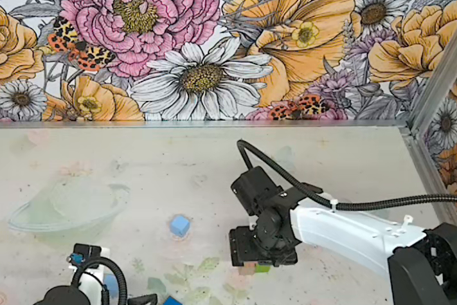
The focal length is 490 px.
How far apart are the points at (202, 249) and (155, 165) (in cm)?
24.4
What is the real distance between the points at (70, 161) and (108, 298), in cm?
61.6
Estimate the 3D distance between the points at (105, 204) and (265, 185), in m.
0.427
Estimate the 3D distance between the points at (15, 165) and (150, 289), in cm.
46.5
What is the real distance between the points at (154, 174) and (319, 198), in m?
0.534
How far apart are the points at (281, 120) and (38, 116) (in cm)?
63.4
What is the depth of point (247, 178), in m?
0.787
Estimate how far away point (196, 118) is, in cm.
127.6
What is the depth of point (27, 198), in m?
1.100
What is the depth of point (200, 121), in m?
1.288
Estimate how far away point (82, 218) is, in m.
1.064
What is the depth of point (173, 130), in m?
1.289
